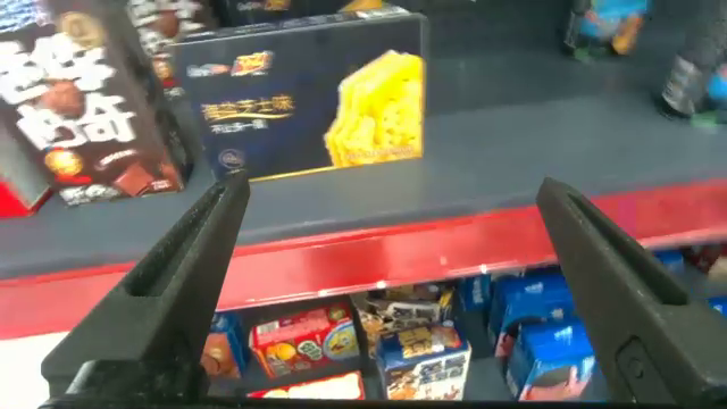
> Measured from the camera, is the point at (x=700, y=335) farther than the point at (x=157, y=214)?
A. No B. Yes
A
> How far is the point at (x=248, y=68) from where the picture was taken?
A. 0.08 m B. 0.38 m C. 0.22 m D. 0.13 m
C
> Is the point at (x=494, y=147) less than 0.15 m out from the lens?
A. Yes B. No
B
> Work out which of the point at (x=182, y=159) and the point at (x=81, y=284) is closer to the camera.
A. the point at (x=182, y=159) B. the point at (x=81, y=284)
B
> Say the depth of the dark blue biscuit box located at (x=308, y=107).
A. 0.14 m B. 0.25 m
B
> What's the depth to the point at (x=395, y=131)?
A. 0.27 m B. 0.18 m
A
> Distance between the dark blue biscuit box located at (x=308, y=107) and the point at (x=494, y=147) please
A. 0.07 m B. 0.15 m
B
